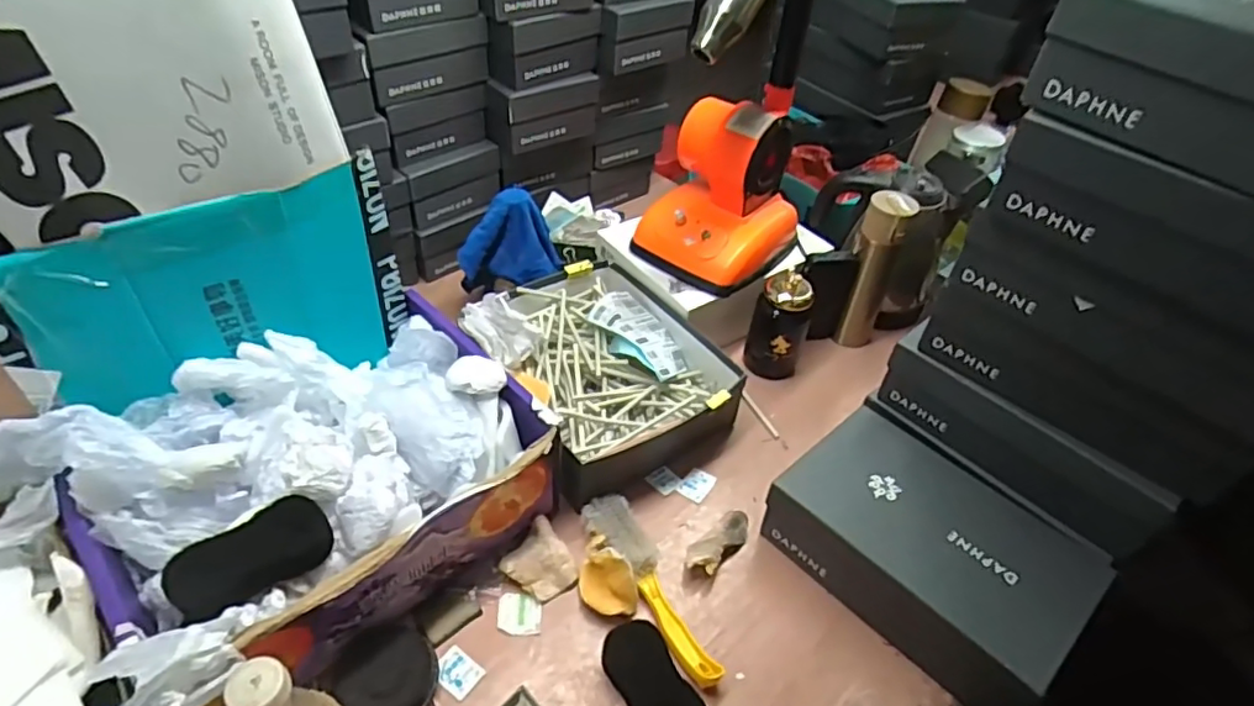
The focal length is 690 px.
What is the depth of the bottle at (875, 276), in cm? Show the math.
Edges: (900, 191), (842, 346)
Physical size across the line of sight ≈ 24.0 cm
Size in the image = √((900 − 842)² + (346 − 191)²) = 165 px
Distance = focal length × physical size / size in the image = 690 × 24.0 / 165 = 100.4 cm
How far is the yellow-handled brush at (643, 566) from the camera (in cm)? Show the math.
Edges: (596, 498), (716, 685)
Physical size across the line of sight ≈ 23.6 cm
Size in the image = √((716 − 596)² + (685 − 498)²) = 222 px
Distance = focal length × physical size / size in the image = 690 × 23.6 / 222 = 73.4 cm
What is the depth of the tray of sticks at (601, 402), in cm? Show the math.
Edges: (557, 275), (634, 483)
Physical size across the line of sight ≈ 29.4 cm
Size in the image = √((634 − 557)² + (483 − 275)²) = 222 px
Distance = focal length × physical size / size in the image = 690 × 29.4 / 222 = 91.4 cm
